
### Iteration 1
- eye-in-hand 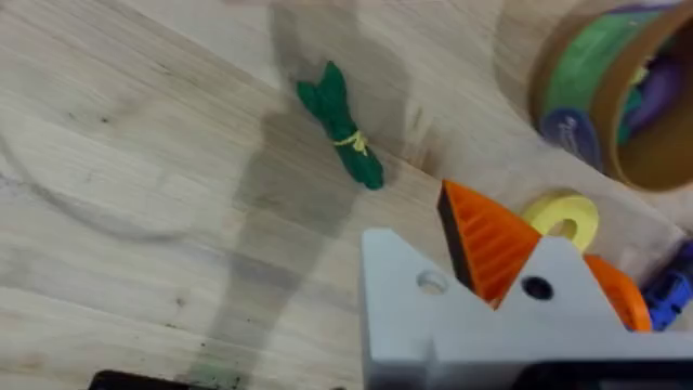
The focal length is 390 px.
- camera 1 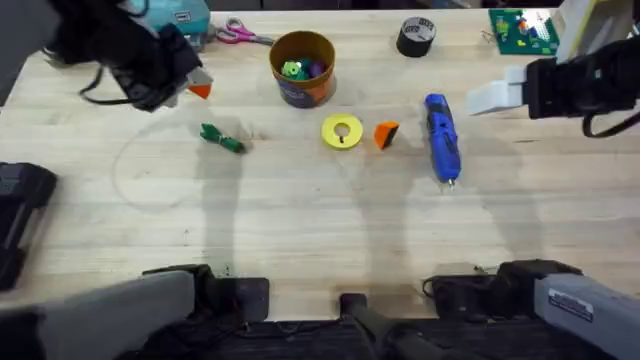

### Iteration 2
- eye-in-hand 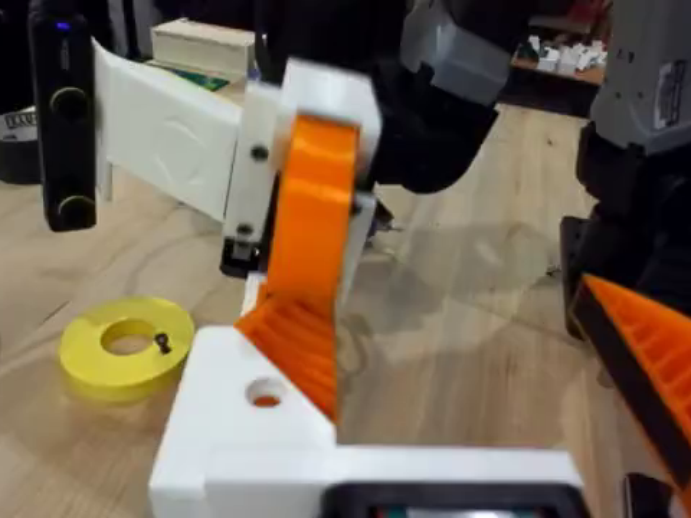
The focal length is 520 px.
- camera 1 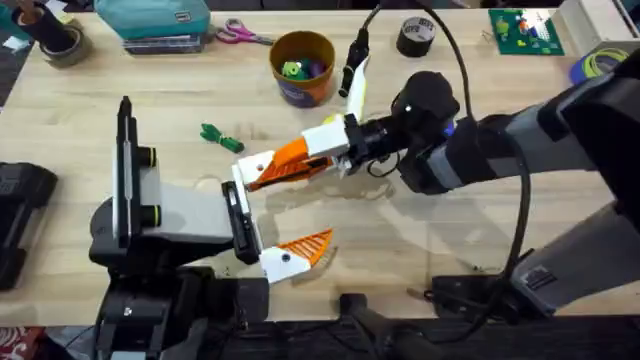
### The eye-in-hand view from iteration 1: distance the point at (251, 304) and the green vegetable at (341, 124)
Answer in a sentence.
The point at (251, 304) and the green vegetable at (341, 124) sit about 178 mm from each other.

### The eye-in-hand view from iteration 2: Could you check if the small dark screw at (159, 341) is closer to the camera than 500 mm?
yep

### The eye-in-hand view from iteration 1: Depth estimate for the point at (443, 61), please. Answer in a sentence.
The distance from the camera to the point at (443, 61) is 324 mm.

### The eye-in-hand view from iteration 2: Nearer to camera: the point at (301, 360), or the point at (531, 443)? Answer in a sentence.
Checking the point at (301, 360) against the point at (531, 443), the one with less depth is the point at (301, 360).

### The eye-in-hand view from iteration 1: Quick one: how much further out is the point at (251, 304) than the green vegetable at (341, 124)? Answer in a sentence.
Depth-wise, the point at (251, 304) exceeds the green vegetable at (341, 124) by 47 mm.

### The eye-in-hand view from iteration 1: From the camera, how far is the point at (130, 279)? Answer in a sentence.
Measured from the camera, the point at (130, 279) is 315 mm away.

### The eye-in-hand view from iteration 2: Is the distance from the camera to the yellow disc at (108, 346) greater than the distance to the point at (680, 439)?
yep

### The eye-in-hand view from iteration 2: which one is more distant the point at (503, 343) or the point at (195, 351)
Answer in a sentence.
As for the point at (503, 343) and the point at (195, 351), the farther away is the point at (503, 343).

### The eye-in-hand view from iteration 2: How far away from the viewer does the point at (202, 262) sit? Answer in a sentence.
The estimated depth of the point at (202, 262) from the camera is 464 mm.

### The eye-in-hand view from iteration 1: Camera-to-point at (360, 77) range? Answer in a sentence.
The z-distance from the camera to the point at (360, 77) is 311 mm.

